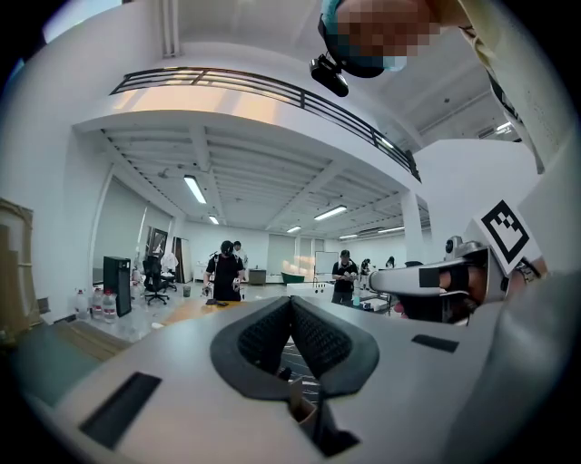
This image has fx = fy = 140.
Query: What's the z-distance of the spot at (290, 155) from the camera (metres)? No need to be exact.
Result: 2.0 m, roughly.
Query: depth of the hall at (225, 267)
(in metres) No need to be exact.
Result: Estimated at 1.9 m.
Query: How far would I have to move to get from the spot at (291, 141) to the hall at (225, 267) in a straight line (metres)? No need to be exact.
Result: roughly 2.0 m
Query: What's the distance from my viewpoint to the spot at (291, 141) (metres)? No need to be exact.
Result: The spot at (291, 141) sits about 1.4 m away.
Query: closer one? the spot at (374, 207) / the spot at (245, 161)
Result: The spot at (245, 161), it seems.
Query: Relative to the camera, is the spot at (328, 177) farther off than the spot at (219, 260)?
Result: yes
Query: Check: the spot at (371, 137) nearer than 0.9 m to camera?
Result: no
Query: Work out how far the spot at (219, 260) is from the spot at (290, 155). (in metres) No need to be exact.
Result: Around 2.0 m.
